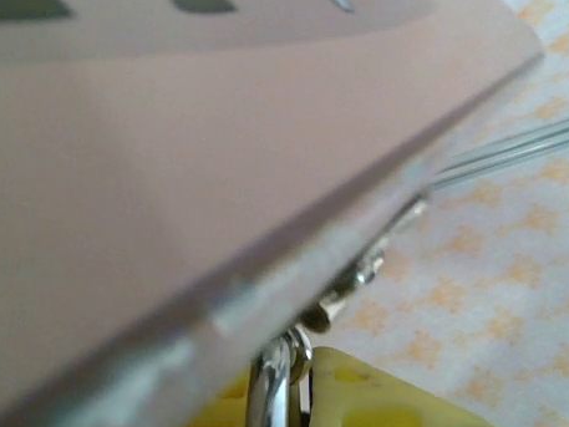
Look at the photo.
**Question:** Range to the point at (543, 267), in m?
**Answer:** 0.735 metres

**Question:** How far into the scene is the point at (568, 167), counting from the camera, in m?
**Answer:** 0.791 metres

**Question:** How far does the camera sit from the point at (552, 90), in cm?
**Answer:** 72.6 centimetres

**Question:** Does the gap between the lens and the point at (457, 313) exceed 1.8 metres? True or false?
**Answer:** false

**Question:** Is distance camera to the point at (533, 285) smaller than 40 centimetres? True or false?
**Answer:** false

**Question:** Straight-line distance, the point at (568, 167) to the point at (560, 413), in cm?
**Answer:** 38.3 centimetres

